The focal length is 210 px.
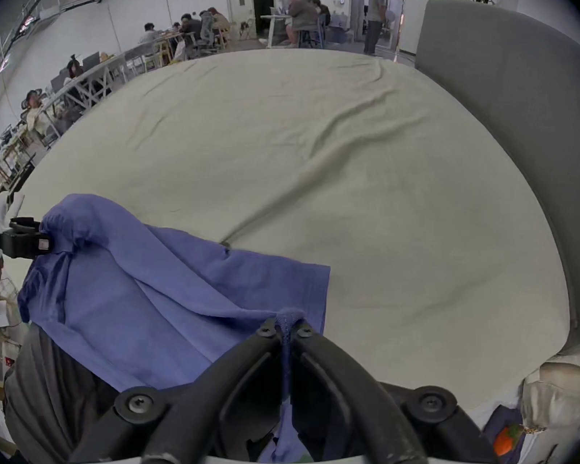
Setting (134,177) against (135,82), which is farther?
(135,82)

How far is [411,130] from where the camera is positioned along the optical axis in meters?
0.36

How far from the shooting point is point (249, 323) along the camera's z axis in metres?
0.19

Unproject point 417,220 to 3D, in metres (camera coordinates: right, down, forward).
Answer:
(0.170, -0.015, 0.241)

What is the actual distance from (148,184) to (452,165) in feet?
1.82

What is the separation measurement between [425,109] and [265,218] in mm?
578

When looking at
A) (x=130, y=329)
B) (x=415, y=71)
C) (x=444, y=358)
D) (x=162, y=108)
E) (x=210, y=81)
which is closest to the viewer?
(x=444, y=358)

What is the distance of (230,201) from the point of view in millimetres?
256

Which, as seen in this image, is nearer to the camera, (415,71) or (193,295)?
(193,295)

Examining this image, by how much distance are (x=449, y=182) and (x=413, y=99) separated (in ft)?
1.29

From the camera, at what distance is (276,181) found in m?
0.27

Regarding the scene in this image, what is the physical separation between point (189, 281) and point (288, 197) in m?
0.15

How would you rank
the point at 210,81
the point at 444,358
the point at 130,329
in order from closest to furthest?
the point at 444,358
the point at 130,329
the point at 210,81

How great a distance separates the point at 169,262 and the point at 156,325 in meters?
0.08

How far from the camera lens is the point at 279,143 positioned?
32.2 centimetres

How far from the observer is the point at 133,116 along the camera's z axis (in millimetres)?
453

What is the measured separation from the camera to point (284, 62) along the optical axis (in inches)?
25.39

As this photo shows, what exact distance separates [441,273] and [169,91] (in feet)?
2.92

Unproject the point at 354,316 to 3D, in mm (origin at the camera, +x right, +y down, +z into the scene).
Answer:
(64, 82, 184)

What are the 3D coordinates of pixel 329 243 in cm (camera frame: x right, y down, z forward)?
(4.4, 1.3, 22.5)

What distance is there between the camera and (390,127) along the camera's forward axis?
0.36 m

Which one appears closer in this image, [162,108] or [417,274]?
[417,274]

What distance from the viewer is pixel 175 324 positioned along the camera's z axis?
193 millimetres
